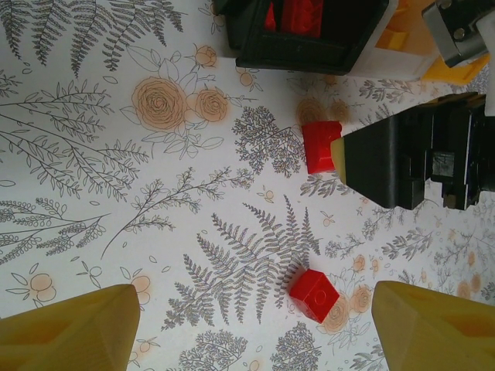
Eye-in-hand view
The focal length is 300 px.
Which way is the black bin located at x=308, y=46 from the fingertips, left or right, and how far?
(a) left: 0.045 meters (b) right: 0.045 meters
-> (b)
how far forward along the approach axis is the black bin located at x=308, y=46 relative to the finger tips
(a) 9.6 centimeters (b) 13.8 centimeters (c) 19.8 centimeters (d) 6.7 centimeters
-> (c)
